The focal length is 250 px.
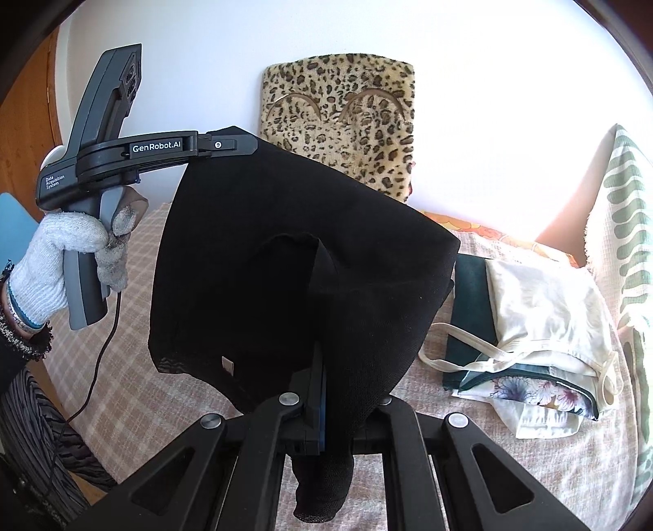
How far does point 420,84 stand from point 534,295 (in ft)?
1.564

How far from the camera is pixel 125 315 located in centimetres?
31.6

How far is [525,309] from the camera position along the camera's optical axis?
21.4 cm

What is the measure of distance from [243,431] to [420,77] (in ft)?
2.048

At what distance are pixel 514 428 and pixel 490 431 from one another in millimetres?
27

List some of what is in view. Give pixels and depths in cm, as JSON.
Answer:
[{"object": "checked beige blanket", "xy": [418, 475], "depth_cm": 4.4}, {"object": "black garment", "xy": [286, 262], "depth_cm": 16.3}]

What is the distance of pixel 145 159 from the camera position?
9.8cm

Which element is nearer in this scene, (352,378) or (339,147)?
(352,378)

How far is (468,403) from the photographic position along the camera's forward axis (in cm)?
21.3

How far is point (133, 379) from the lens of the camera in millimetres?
234

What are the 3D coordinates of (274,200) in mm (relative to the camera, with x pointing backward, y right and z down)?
(-175, -40, -61)

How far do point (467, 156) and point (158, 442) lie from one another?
2.447 ft

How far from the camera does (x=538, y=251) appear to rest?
0.420 meters

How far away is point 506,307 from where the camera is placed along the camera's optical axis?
21.9cm

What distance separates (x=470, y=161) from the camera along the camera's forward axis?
0.474m

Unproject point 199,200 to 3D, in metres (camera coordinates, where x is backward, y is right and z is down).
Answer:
(-0.162, -0.096, -0.062)

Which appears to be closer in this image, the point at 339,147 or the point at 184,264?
the point at 184,264

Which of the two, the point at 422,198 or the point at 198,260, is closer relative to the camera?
the point at 198,260
